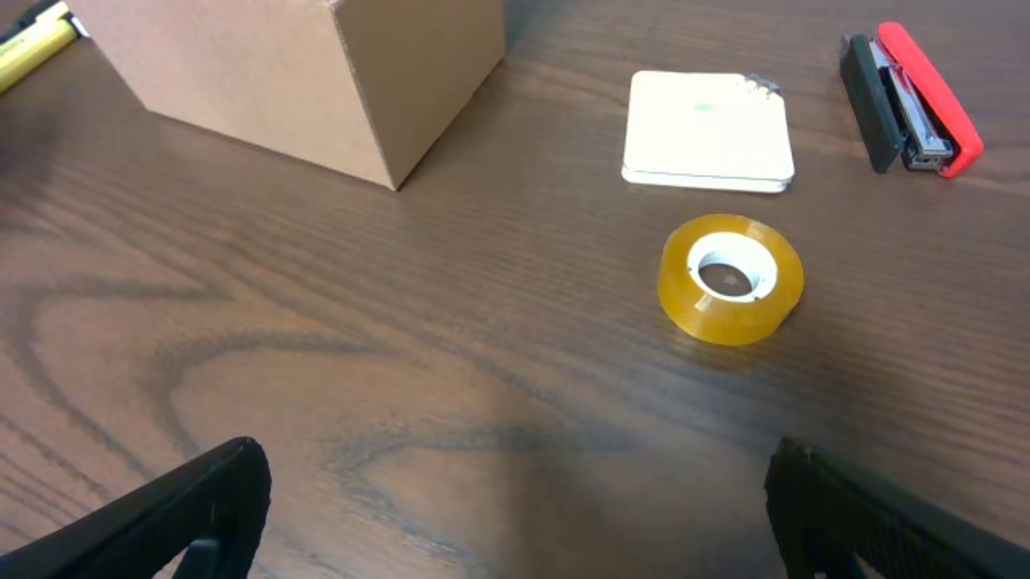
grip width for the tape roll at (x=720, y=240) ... 0.05m
